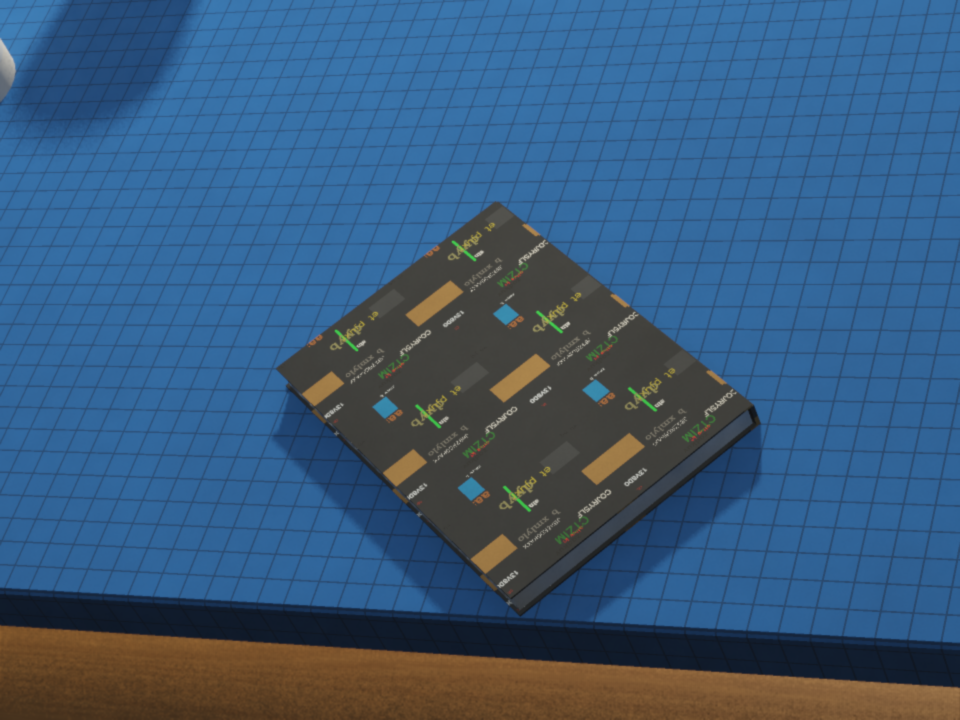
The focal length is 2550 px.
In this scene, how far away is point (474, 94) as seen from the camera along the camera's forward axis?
1.226m

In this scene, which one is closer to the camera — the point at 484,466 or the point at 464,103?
the point at 484,466

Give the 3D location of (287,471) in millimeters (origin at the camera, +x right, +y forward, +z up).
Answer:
(-83, 1103, -48)

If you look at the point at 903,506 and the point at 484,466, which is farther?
the point at 484,466

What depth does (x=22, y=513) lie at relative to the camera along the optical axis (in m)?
1.138

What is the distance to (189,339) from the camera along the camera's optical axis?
1.177 metres

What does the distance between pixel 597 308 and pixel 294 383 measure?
0.138 m

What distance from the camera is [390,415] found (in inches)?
42.81

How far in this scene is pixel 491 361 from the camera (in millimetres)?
1089

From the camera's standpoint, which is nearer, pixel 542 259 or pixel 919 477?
pixel 919 477

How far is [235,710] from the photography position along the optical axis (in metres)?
1.931

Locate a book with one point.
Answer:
(516, 404)

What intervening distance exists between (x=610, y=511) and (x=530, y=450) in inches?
2.04

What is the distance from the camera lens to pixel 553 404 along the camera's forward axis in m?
1.062

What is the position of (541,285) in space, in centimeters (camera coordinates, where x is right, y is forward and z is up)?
(2.7, 110.9, 3.2)

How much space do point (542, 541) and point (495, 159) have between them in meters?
0.242

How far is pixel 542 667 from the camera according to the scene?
1.866 m

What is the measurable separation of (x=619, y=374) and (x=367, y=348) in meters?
0.122
